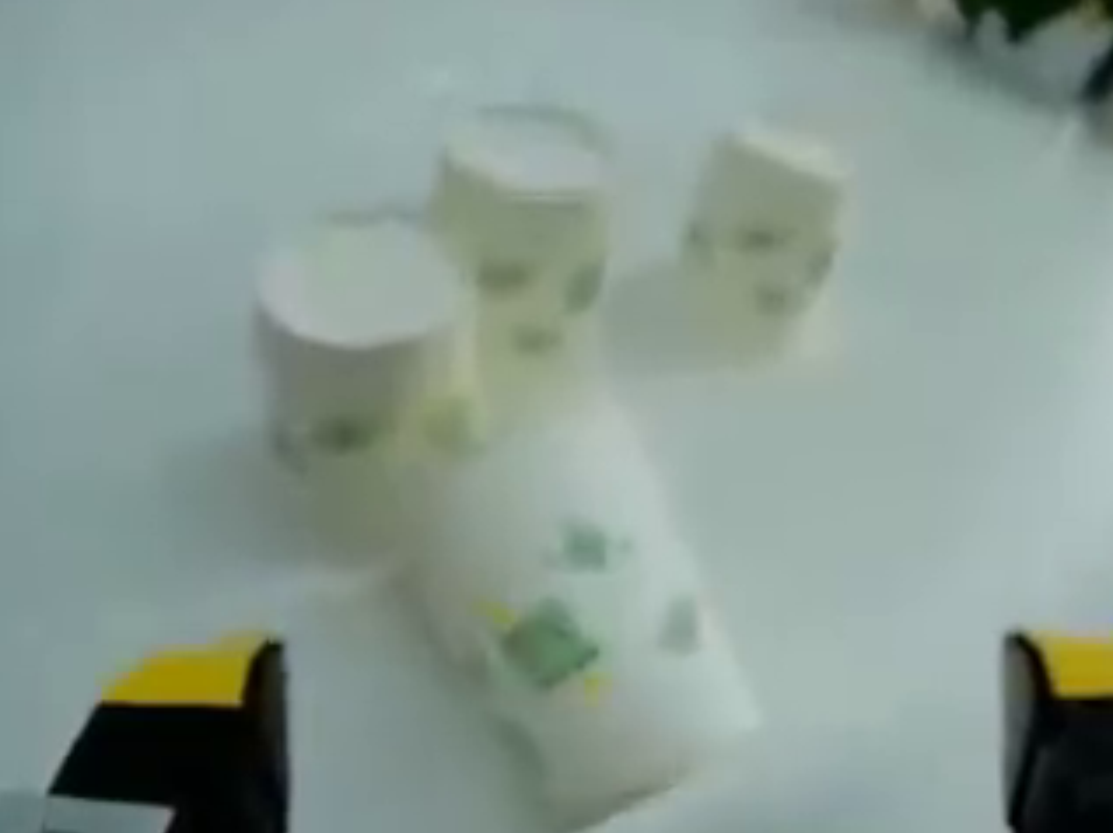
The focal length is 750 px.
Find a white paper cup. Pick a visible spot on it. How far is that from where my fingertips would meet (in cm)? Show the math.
Where the fingertips would meet: at (613, 617), depth ≈ 12.4 cm
White paper cup: at (764, 239), depth ≈ 25.8 cm
Forward = object depth − fingertip depth = 25.8 − 12.4 = 13.4 cm
Right of the fingertips ≈ 5.1 cm
Down from the fingertips ≈ -8.2 cm
Distance = √(forward² + right² + down²) = √(13.4² + 5.1² + (-8.2)²) = 16.5 cm
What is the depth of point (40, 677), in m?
0.144
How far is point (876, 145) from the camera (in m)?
0.474
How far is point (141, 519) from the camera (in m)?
0.189
